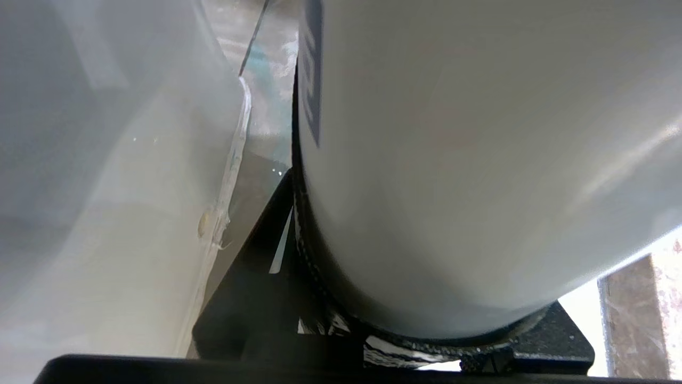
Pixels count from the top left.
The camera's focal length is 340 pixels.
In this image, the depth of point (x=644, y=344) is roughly 250 mm.
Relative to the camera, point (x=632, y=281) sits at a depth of 267 mm.
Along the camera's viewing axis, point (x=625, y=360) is 260 mm out.
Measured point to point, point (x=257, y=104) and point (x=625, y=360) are 350 mm apart.
